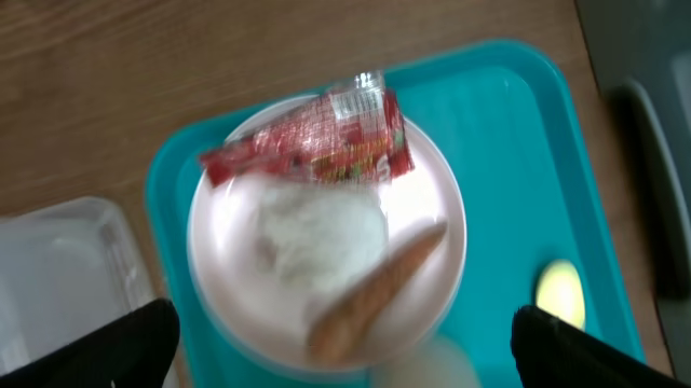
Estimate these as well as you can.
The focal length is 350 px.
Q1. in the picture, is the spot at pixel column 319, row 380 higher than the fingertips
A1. No

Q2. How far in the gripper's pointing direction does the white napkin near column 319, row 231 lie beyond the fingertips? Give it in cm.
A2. About 12.6 cm

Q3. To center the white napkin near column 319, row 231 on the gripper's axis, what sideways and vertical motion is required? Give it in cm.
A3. Left by 1.8 cm and down by 5.1 cm

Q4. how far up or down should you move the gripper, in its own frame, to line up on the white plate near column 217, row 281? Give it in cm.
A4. Down by 9.2 cm

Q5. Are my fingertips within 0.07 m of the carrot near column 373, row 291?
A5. No

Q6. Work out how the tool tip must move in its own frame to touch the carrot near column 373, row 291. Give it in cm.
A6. Right by 1.8 cm, down by 8.7 cm and forward by 10.9 cm

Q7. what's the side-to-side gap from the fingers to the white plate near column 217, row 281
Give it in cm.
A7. Left by 9.1 cm

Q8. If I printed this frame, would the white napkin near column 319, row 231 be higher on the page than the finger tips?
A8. Yes

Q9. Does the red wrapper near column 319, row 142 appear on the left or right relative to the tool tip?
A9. Left

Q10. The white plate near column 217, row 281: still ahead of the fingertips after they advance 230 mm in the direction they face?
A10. No

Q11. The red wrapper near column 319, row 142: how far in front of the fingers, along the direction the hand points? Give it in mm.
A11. About 140 mm

